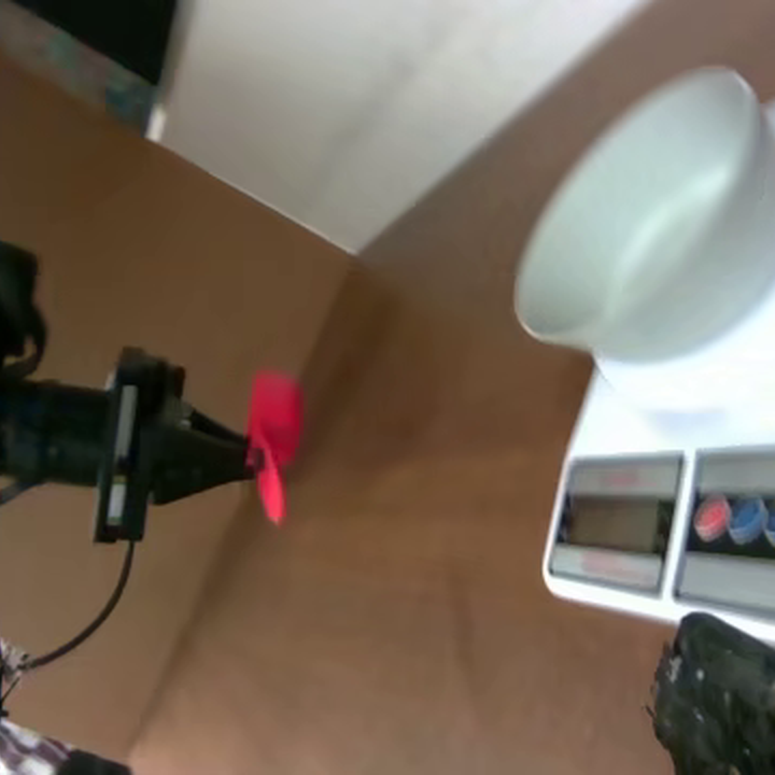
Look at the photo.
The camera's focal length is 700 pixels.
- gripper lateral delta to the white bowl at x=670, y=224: 6 inches to the right.
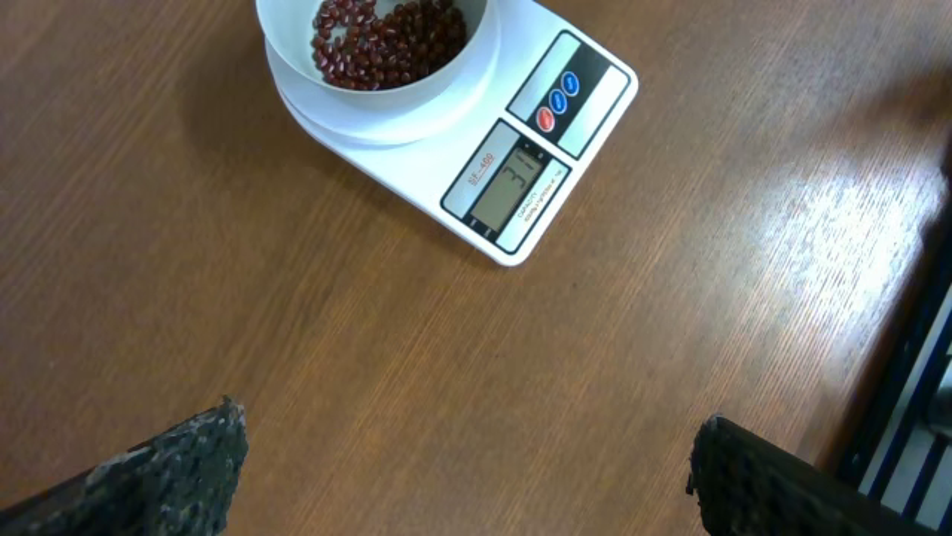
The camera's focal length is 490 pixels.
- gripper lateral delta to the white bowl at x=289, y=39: 4 inches to the left.
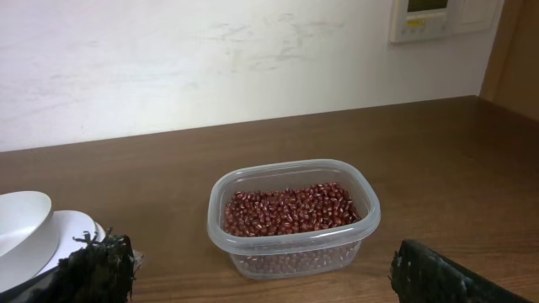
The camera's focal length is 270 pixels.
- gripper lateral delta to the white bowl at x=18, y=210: 11 inches to the left.
